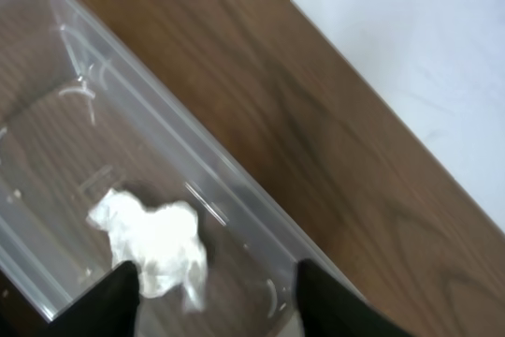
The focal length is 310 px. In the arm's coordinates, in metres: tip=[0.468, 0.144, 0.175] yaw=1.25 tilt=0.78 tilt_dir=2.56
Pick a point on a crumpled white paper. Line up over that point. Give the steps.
Crumpled white paper: pixel (153, 238)
Going straight down, the gripper lands at: (166, 266)
Offset right in the picture: about -0.010 m
Offset up in the picture: about 0.022 m
Picture right, in the arm's axes = (cos(yaw), sin(yaw)) = (cos(1.25), sin(1.25)) = (0.315, 0.949)
Picture up, in the arm's axes = (-sin(yaw), cos(yaw)) = (-0.949, 0.315)
Move = offset right * picture right + offset up * picture up = -0.010 * (0.315, 0.949) + 0.022 * (-0.949, 0.315) = (-0.024, -0.003) m
New position = tip + move = (0.468, 0.144) + (-0.024, -0.003) = (0.444, 0.141) m
Length of the move = sqrt((-0.024)^2 + (-0.003)^2) = 0.024 m
Lined up before moving (within 0.02 m)? 0.024 >= 0.02, so no
